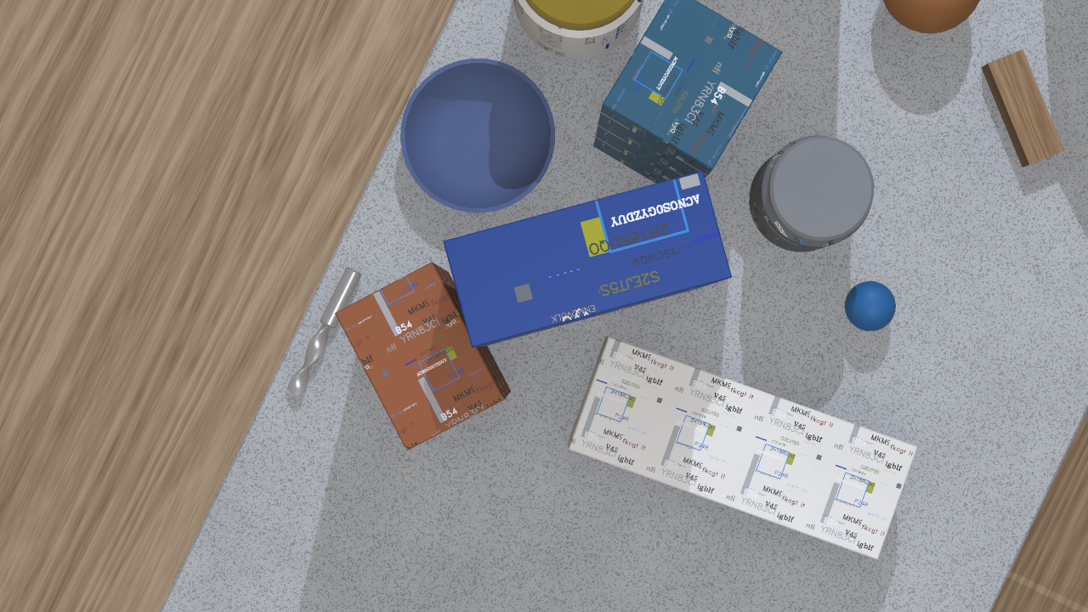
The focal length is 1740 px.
[INFO] distance from camera to the bowl: 46 in
[INFO] the block located at (1022, 108) est. width: 1 in
[INFO] the bowl_width: 4 in
[INFO] length of the block located at (1022, 108): 3 in
